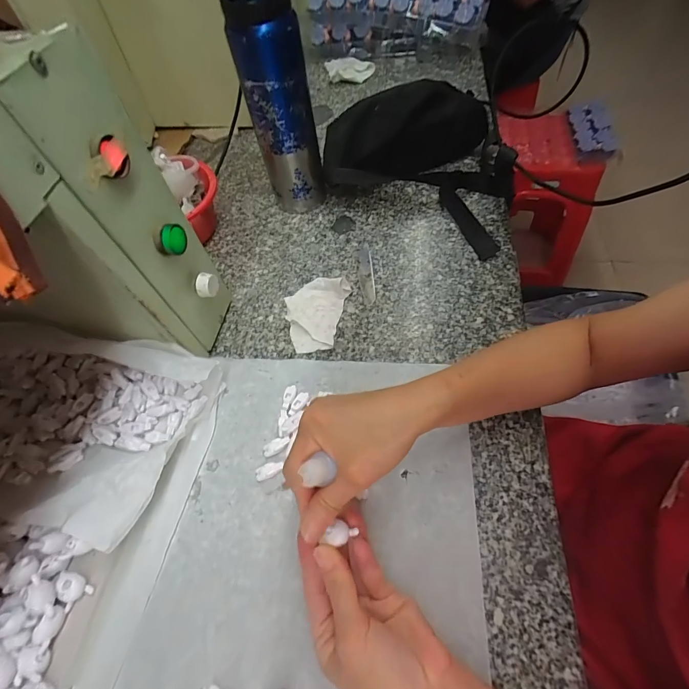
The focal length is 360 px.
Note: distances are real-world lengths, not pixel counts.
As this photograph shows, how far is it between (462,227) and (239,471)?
41.4 centimetres

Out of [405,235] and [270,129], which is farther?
[405,235]

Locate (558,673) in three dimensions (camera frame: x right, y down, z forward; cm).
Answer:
(15.4, 23.6, 25.8)

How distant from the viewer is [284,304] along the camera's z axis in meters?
0.459

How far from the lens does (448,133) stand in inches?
21.91

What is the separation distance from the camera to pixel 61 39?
0.743 feet

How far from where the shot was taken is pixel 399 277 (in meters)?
0.469

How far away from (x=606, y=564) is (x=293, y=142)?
573 millimetres

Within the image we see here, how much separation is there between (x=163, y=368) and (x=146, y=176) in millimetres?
175

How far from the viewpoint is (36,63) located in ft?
0.687

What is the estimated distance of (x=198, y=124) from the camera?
0.731 metres

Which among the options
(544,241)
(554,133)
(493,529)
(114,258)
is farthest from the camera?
(544,241)

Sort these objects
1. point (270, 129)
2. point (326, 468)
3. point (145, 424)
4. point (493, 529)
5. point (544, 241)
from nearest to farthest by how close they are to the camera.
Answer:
point (326, 468)
point (493, 529)
point (145, 424)
point (270, 129)
point (544, 241)

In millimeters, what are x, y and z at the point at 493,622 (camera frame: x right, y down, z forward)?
(115, 214, 277)

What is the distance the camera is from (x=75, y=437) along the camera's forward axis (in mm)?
350

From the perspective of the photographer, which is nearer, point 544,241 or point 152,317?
point 152,317

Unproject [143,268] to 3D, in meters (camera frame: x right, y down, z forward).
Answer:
(-0.175, -0.065, 0.312)

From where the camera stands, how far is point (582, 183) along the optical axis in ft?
3.138

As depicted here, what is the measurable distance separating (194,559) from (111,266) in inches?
10.09

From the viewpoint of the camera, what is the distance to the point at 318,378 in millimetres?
401

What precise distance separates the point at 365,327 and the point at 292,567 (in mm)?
255

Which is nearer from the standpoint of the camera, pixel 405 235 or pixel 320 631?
pixel 320 631

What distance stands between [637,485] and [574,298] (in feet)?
2.643
